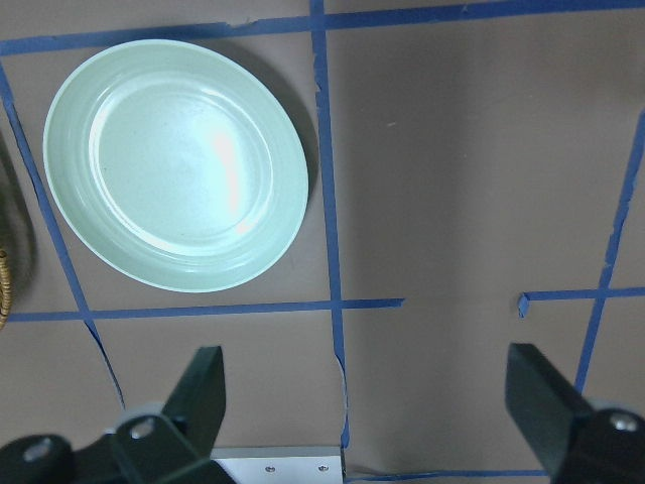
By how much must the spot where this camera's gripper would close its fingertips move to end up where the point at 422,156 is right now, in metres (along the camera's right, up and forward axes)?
(0.060, 0.104, 0.203)

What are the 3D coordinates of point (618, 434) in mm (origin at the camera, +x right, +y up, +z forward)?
(58, -39, 94)

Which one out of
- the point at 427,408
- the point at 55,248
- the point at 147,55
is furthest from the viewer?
the point at 427,408

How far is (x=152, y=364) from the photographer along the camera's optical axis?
46.9 centimetres

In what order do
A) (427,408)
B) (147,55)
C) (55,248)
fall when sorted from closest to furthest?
(147,55) → (55,248) → (427,408)

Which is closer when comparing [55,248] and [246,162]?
[246,162]

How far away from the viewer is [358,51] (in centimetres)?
32.9

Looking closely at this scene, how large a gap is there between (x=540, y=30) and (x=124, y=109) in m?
0.299

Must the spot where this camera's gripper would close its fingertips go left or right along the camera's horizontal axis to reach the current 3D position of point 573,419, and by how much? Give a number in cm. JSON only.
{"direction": "right", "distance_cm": 4.4}

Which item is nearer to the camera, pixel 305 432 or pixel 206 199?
pixel 206 199

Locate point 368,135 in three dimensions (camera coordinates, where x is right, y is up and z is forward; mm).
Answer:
(29, 80, 356)

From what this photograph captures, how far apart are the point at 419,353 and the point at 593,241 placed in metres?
0.182

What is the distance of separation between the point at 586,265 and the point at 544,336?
80 mm

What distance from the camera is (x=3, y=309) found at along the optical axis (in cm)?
39.1

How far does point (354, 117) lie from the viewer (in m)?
0.350

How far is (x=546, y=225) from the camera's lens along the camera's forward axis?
38.7cm

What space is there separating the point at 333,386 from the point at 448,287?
6.24 inches

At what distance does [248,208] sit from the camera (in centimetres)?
37.9

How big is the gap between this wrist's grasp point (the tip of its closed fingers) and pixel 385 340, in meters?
0.296

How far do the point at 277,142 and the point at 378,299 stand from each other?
0.169m

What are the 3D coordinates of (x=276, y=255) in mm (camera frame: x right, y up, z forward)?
(-43, -12, 376)

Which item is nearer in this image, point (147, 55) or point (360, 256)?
point (147, 55)

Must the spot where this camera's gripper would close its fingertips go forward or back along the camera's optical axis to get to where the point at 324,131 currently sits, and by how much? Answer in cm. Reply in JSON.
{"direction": "forward", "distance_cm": 19.6}

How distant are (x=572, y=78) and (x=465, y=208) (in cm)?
11.9

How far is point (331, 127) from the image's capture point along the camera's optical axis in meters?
0.354

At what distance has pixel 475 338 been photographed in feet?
1.457

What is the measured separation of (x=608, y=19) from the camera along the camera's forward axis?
0.316 meters
